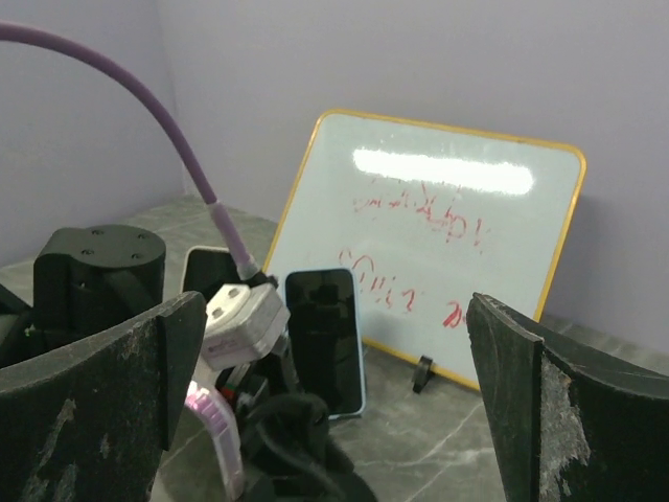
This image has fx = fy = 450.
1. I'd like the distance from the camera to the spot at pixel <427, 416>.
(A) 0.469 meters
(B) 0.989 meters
A
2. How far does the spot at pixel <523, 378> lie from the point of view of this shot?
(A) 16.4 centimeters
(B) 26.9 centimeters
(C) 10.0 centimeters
C
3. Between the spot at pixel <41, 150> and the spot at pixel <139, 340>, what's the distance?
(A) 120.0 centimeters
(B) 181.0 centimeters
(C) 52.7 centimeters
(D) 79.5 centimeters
D
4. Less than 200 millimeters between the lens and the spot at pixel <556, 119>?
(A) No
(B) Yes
A
